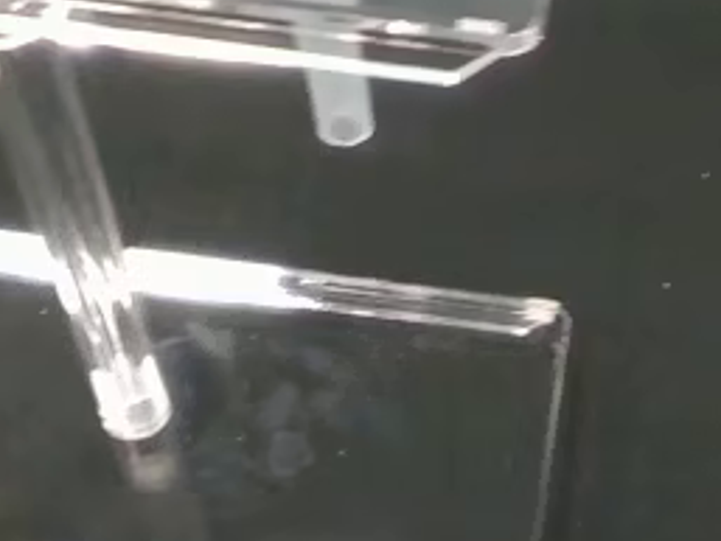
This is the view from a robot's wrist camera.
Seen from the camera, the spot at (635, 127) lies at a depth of 0.469 meters.
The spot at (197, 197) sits 0.464 meters from the camera.
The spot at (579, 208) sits 0.453 meters from the camera.
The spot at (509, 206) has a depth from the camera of 0.455 meters.
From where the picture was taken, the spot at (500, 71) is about 0.486 meters away.
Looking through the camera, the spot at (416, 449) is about 0.411 meters away.
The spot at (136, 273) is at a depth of 0.448 meters.
